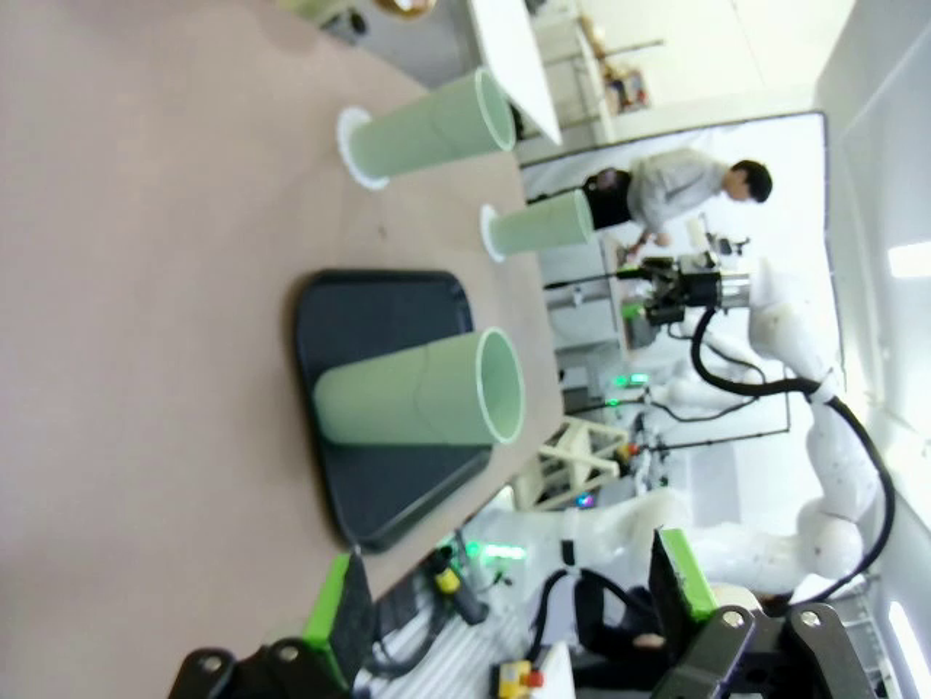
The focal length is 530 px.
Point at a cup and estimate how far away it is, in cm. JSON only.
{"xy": [454, 389], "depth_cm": 36.3}
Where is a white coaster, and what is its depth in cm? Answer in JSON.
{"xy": [354, 117], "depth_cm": 54.1}
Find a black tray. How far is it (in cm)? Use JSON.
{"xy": [357, 316], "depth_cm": 50.7}
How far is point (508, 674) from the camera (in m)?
0.952
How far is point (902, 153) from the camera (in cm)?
247.4
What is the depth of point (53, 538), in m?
0.215
